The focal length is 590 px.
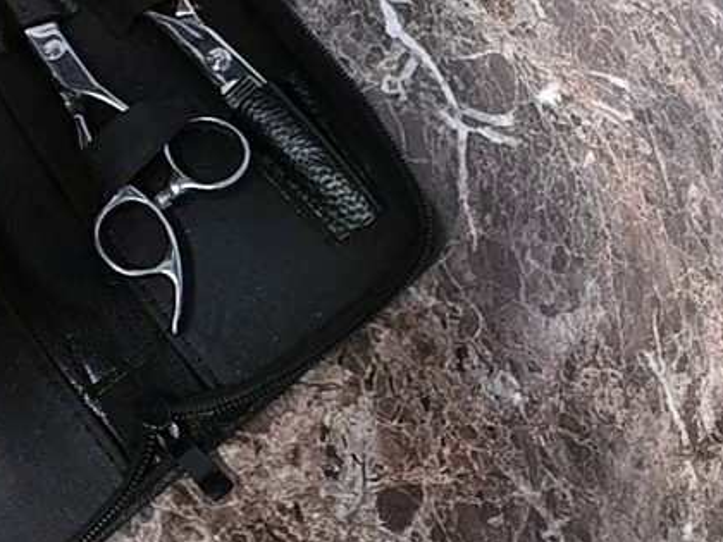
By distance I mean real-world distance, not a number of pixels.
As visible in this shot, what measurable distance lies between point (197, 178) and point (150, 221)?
0.02 m

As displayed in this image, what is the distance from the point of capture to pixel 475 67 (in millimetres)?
220

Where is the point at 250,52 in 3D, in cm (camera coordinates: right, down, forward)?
(-3.6, -7.2, 18.4)

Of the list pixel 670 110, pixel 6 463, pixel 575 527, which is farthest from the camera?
pixel 670 110

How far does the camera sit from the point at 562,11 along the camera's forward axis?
0.24m

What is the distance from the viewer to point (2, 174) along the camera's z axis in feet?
0.51

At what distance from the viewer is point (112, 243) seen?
16.1 centimetres

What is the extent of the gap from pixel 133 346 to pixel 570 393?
0.15 metres

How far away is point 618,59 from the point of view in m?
0.25

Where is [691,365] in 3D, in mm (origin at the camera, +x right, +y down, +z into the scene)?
(144, 41, 228)

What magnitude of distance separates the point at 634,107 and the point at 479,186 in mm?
100

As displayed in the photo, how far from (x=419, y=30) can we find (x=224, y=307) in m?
0.13

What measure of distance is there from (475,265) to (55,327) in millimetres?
138

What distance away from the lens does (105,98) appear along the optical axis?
6.33 inches

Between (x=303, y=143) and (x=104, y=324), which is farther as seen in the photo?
(x=303, y=143)

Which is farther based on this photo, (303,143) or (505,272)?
(505,272)

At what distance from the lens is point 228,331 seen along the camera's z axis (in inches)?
6.60

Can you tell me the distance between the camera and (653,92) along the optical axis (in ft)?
0.82

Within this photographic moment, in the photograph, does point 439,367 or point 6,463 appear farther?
point 439,367

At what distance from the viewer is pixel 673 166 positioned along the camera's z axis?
24.6cm

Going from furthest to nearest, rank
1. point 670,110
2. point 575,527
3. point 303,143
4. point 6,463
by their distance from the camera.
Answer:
point 670,110, point 575,527, point 303,143, point 6,463

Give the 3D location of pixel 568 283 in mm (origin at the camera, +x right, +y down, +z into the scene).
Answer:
(79, 4, 215)

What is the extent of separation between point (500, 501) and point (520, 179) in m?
0.12
